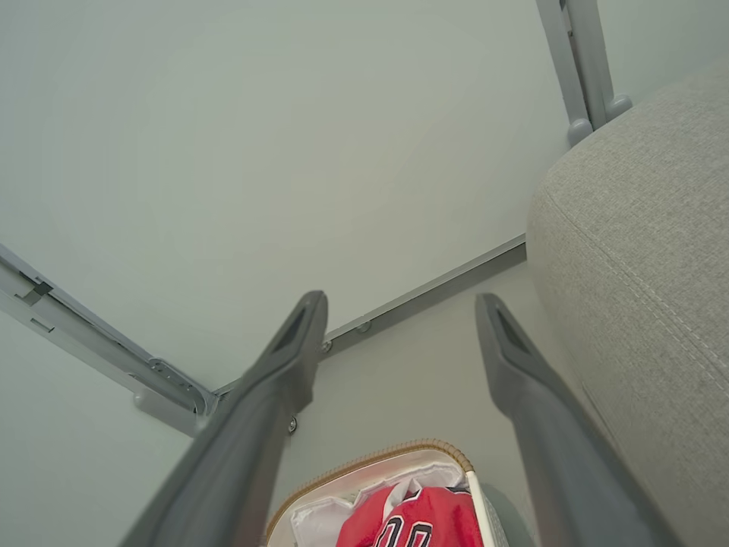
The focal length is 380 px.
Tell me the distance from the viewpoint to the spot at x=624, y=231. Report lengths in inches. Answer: 10.0 in
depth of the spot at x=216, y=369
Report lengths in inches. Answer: 34.5 in
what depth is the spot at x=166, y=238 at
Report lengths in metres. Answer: 0.686 m
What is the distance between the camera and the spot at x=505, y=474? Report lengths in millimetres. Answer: 497 mm
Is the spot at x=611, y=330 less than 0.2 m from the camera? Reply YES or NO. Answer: NO
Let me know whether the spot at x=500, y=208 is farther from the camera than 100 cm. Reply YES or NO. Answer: NO
